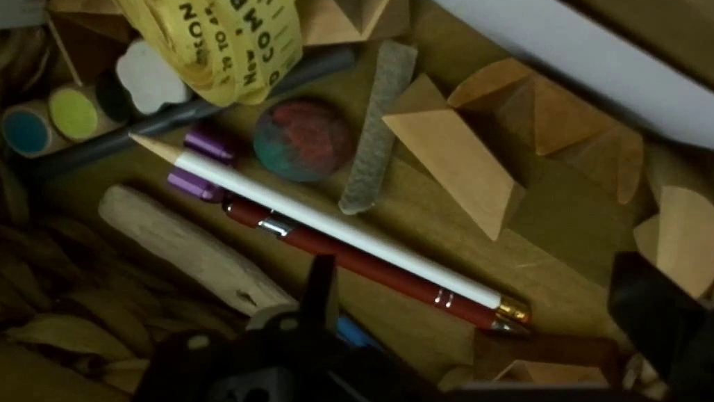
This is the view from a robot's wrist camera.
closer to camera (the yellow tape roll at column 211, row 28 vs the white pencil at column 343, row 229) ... The yellow tape roll.
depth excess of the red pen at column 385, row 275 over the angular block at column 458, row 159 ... 3.0 centimeters.
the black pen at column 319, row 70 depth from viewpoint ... 18.5 centimeters.
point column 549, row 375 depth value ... 21.3 centimeters.
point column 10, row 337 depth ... 17.8 centimeters.
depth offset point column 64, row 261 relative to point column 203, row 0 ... 6.4 centimeters.
